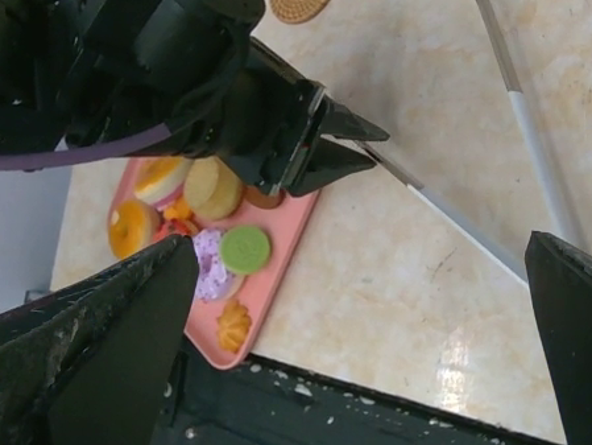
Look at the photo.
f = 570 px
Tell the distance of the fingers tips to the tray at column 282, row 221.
370 mm
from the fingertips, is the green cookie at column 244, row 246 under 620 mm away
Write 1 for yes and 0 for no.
1
